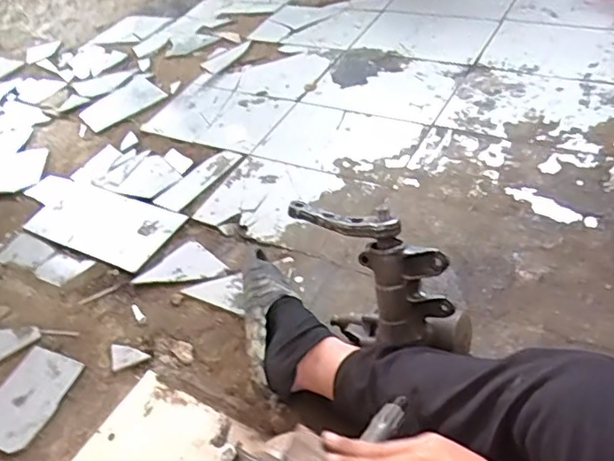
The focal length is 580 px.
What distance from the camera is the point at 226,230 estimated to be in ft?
4.18

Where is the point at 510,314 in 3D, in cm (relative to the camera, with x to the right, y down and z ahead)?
(35.4, 14.6, 100.4)

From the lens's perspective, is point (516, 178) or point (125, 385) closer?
point (125, 385)

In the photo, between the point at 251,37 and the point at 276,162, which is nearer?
the point at 276,162

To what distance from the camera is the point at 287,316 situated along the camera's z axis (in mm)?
967

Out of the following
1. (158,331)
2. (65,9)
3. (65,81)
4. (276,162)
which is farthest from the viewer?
(65,9)

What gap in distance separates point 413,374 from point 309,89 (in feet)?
3.31

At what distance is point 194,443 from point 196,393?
0.09m

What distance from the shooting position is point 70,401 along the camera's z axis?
1.02 m

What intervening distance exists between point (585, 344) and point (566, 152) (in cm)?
48.7

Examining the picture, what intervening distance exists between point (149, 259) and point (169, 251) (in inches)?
1.80

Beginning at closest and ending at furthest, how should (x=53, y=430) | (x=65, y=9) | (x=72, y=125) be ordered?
(x=53, y=430), (x=72, y=125), (x=65, y=9)

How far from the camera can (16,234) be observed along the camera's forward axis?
4.371ft

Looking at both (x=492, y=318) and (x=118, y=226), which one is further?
(x=118, y=226)

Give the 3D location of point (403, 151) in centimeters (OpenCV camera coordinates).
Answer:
(22.6, -18.6, 135.6)

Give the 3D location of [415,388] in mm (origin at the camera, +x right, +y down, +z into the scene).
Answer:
(138, 201, 734)

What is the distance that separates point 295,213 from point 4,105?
124.8cm

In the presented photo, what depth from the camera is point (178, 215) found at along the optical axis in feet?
4.26

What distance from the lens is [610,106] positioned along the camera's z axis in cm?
131.3

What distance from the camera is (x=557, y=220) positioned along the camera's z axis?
1136 millimetres

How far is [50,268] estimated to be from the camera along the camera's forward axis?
4.120ft

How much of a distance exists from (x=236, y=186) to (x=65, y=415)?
0.60 metres

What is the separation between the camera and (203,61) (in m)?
1.75
